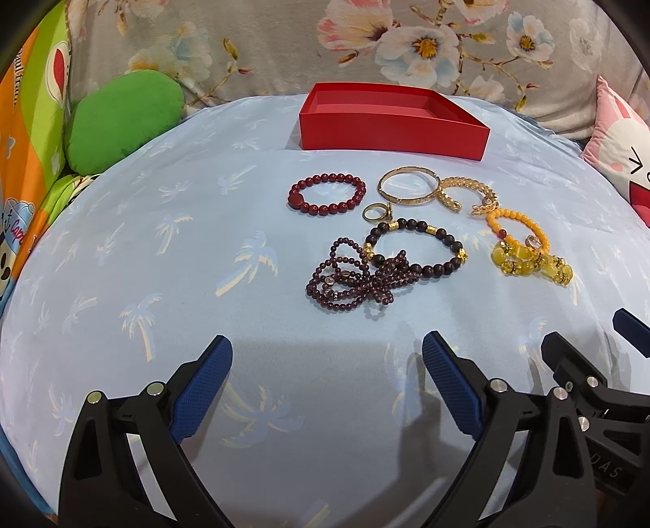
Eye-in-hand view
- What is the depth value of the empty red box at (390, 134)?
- 9.7 inches.
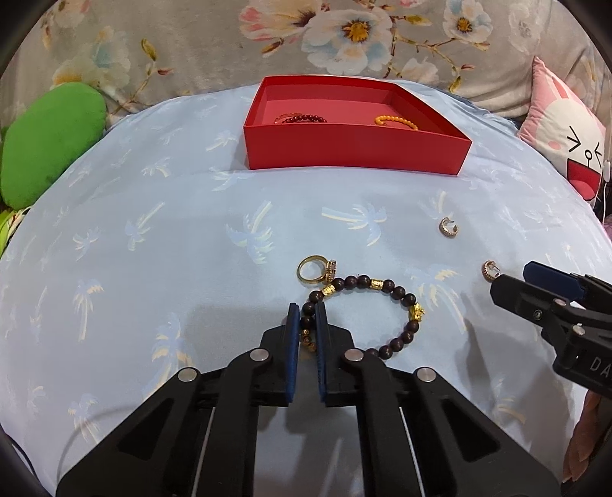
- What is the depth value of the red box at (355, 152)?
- 8.1 inches.
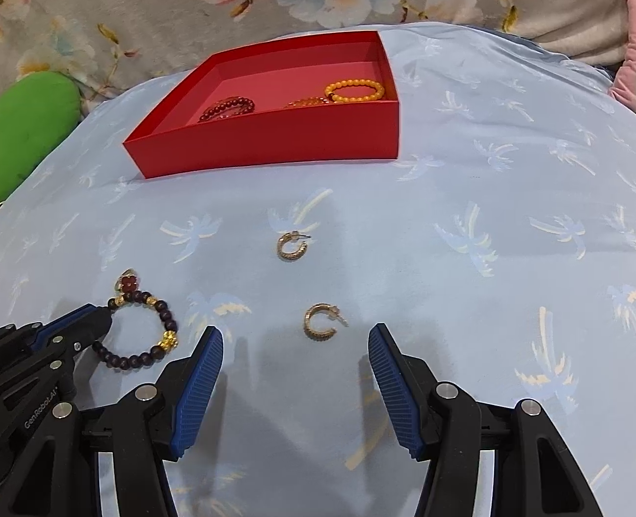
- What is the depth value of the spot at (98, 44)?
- 15.6 inches.
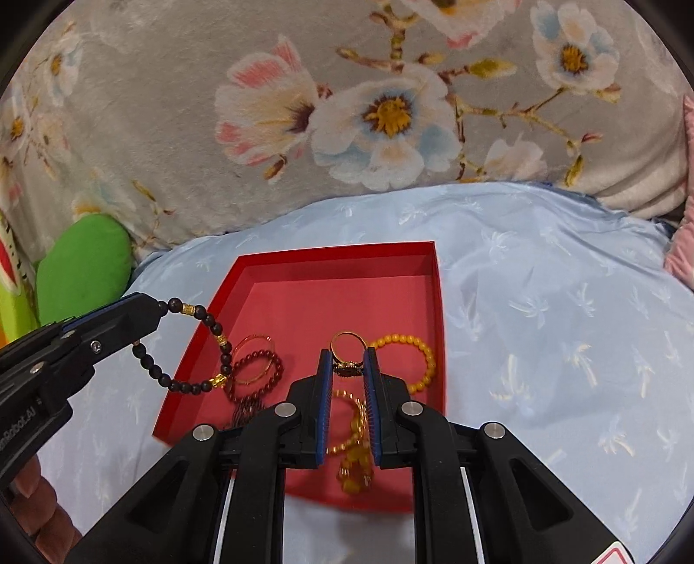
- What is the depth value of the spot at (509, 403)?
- 7.1 inches.
